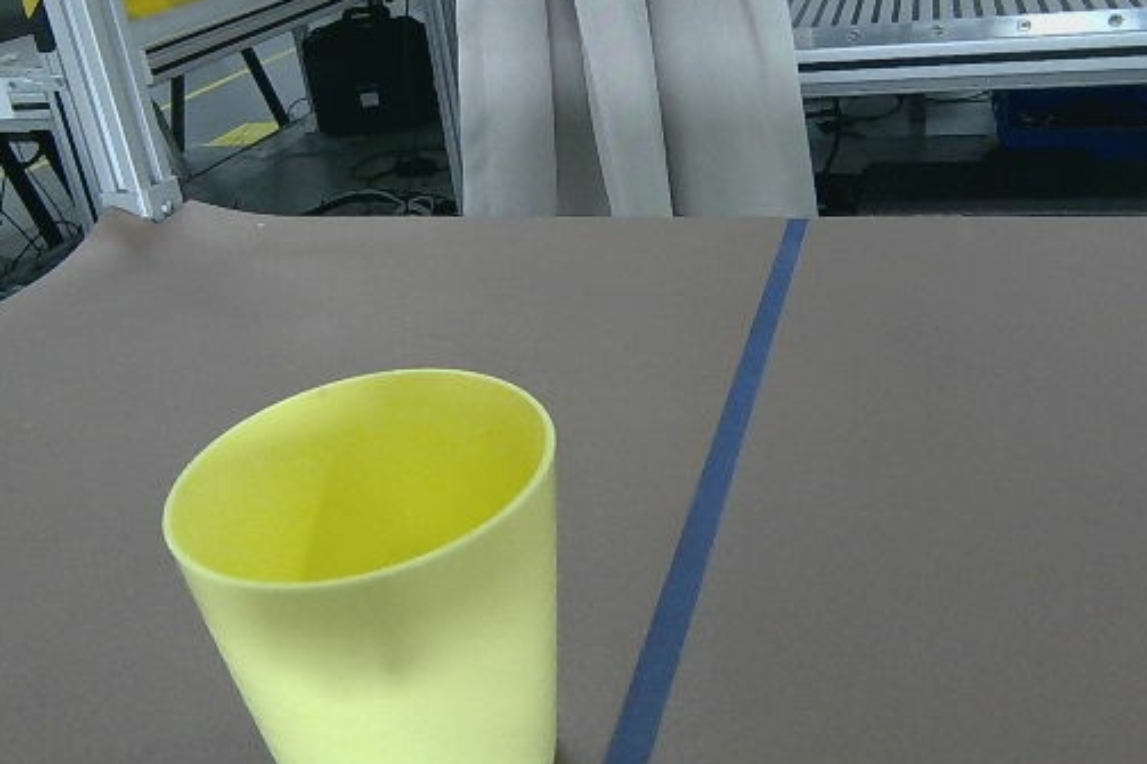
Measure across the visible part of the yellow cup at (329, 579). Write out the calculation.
True size ≈ 6.9 cm
Opposite edges: (185, 579), (555, 579)
Apparent size = 555 - 185 = 370 px
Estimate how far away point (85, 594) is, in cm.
32.4
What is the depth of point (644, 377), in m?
0.404
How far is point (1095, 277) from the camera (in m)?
0.435
